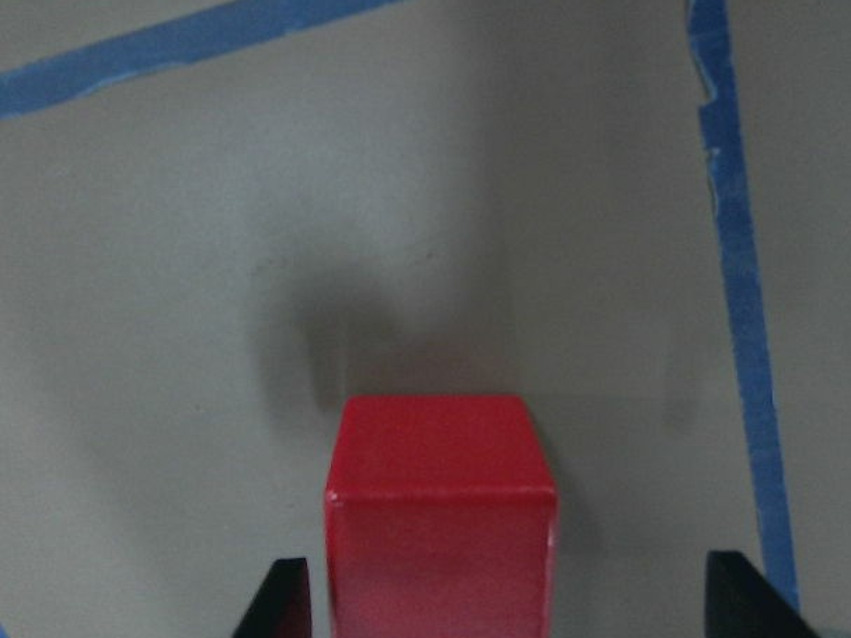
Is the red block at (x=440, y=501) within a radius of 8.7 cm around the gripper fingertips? Yes.
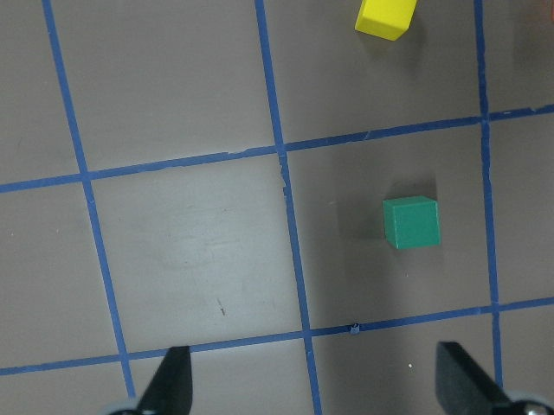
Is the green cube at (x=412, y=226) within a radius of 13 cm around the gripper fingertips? No.
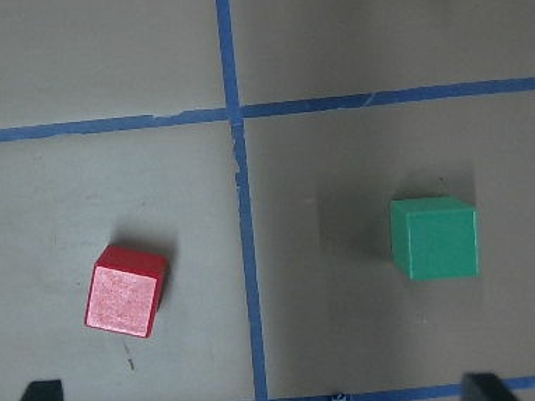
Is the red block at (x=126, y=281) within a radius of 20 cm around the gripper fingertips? No.
